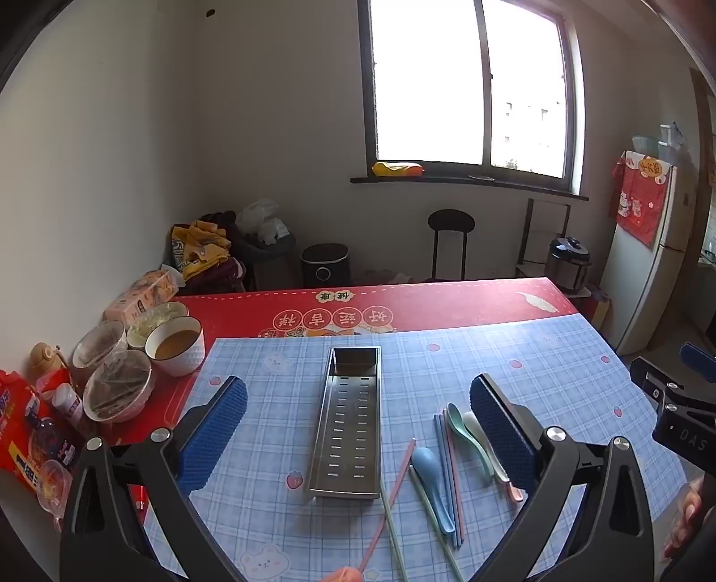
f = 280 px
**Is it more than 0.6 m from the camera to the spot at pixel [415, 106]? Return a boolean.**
true

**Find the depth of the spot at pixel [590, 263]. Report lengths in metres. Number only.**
1.069

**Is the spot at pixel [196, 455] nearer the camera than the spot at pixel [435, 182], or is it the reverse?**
spot at pixel [196, 455]

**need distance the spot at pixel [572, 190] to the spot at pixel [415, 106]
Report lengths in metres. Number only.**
1.203

